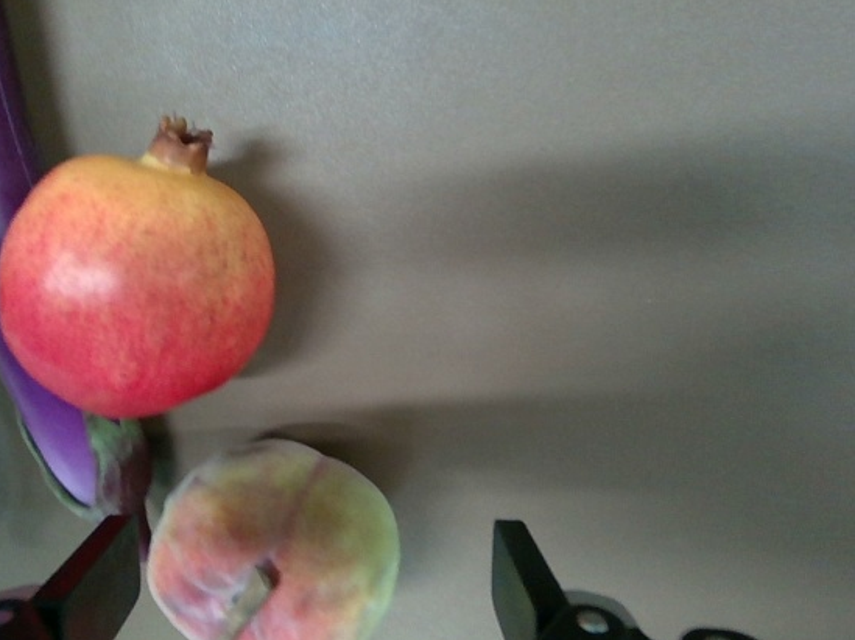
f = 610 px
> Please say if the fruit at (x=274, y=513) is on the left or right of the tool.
Left!
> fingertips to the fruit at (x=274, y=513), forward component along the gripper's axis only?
Around 0.020 meters to go.
